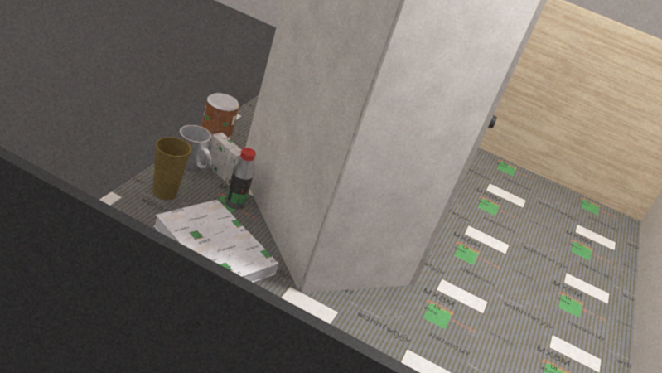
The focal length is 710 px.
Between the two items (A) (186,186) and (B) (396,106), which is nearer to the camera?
(B) (396,106)

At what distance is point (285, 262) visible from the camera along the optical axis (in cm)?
139.6

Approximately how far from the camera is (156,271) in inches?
39.35

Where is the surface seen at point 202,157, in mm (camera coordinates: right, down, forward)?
(-280, -62, 1554)

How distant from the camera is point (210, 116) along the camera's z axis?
1.618 m

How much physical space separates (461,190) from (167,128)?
1.477m

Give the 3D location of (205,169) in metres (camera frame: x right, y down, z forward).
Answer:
(-0.272, -0.037, 1.538)

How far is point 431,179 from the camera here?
4.207 ft

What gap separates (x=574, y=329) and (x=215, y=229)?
76.6 cm

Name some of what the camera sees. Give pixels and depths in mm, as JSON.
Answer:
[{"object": "mug", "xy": [198, 146], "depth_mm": 1527}, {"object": "can", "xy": [220, 114], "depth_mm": 1609}, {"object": "box", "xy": [224, 156], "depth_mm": 1545}, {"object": "bottle", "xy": [241, 180], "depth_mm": 1452}]

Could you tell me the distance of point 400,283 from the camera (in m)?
1.435

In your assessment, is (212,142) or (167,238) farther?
(212,142)

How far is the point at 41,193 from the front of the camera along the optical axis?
102.5 cm

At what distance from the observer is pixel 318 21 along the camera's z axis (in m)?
1.269

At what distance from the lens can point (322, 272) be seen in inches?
52.18

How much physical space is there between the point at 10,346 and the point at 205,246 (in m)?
0.371

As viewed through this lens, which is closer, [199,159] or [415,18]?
[415,18]

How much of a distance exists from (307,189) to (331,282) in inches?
7.36
